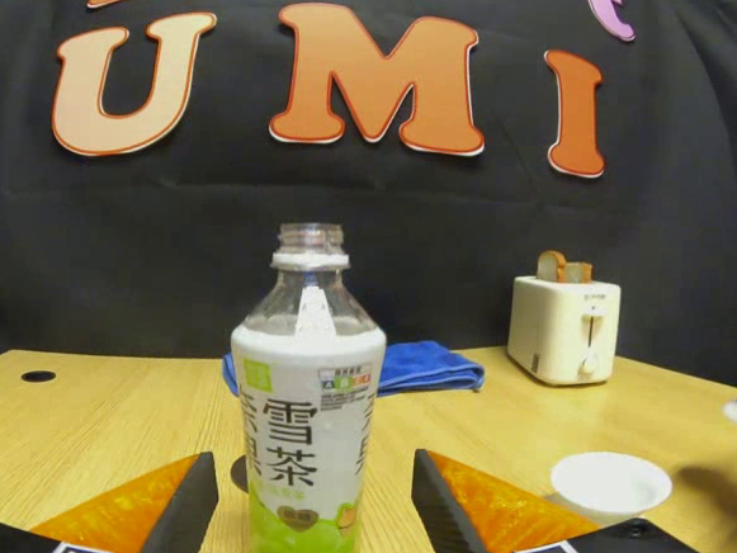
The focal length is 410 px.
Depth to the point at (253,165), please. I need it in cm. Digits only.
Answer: 64.8
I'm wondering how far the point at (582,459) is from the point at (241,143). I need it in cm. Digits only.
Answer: 67.9
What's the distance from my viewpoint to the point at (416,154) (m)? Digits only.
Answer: 0.709
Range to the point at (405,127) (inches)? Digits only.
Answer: 27.1
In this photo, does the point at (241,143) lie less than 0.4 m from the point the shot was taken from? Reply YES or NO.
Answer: NO.
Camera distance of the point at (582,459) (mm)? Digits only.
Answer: 232
